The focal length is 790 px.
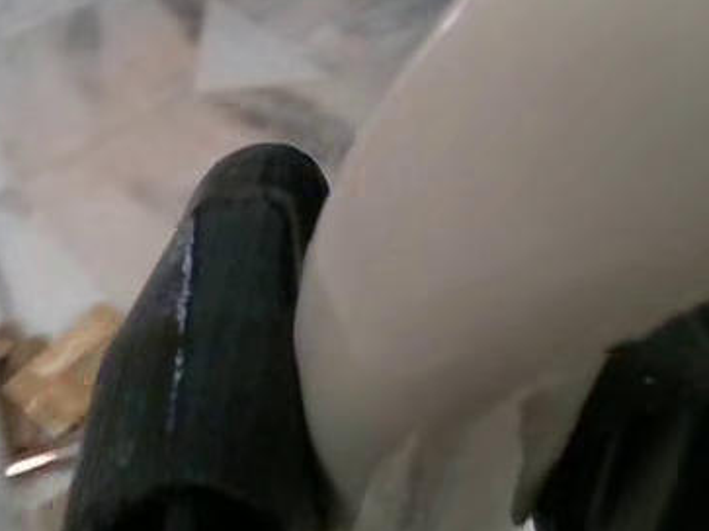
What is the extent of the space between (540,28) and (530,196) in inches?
0.60

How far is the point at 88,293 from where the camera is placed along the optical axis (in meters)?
0.937

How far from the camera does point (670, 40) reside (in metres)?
0.061

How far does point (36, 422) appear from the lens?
0.827m

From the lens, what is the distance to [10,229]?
992 mm

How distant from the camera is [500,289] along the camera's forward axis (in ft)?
0.252

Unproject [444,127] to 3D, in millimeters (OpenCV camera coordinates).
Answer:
(9, -14, 80)

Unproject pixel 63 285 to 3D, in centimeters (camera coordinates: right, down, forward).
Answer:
(-35.0, 2.4, 94.3)

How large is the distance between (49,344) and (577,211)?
910 millimetres

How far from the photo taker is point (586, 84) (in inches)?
2.61

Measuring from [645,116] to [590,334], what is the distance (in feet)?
0.083

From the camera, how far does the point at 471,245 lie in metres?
0.076

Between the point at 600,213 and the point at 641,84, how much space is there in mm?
12

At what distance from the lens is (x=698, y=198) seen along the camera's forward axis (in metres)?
0.066

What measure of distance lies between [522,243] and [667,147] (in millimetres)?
15

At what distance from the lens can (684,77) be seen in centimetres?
6.1

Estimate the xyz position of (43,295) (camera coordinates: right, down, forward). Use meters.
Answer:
(-0.370, 0.036, 0.934)

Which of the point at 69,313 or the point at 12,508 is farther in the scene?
the point at 69,313
